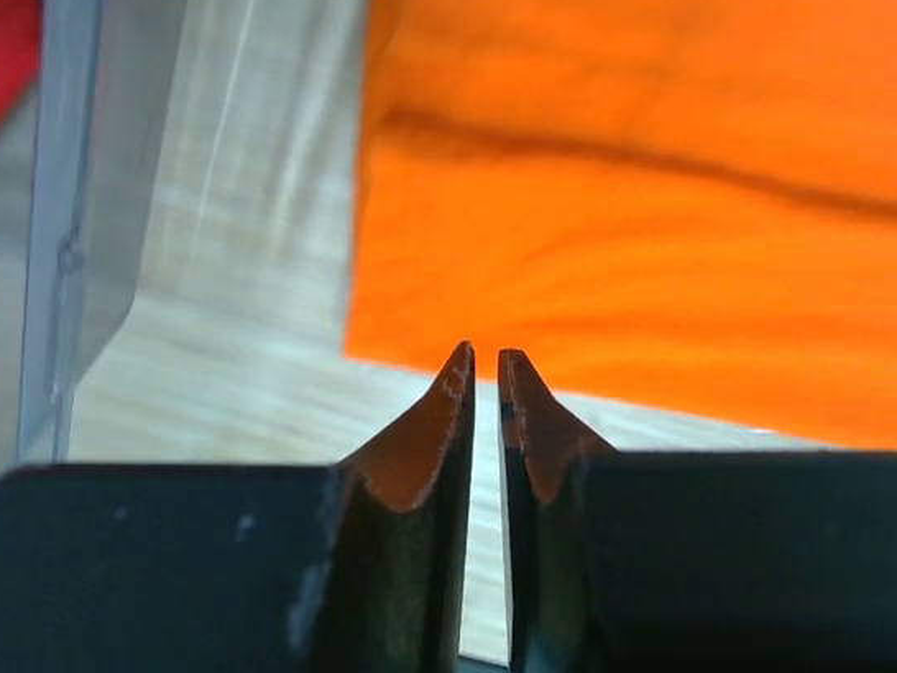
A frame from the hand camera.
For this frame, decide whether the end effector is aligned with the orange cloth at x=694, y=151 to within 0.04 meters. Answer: No
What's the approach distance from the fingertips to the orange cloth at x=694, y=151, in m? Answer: Looks like 0.075 meters.
